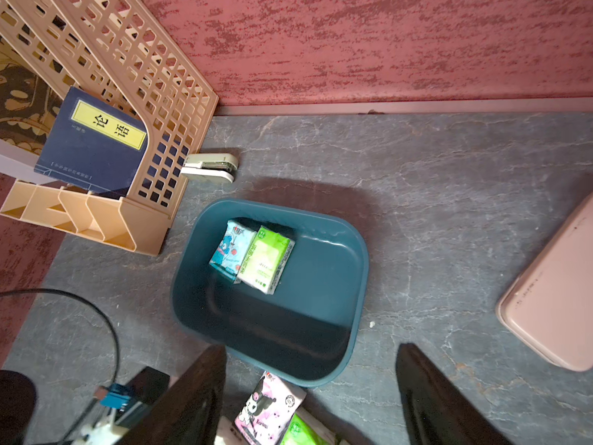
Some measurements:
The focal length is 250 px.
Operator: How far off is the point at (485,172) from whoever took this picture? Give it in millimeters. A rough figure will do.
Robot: From the lens, the point at (485,172) is about 297 mm away.
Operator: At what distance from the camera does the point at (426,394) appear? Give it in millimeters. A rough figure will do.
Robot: Looking through the camera, the point at (426,394) is about 72 mm away.
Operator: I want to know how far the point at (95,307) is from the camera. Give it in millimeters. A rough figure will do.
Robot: In this image, the depth of the point at (95,307) is roughly 462 mm.
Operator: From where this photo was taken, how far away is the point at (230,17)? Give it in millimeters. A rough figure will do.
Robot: The point at (230,17) appears at a camera distance of 345 mm.
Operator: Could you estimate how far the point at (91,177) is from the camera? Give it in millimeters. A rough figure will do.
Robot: The scene depth at the point at (91,177) is 407 mm.
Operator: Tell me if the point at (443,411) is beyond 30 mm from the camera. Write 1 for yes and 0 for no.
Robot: 1
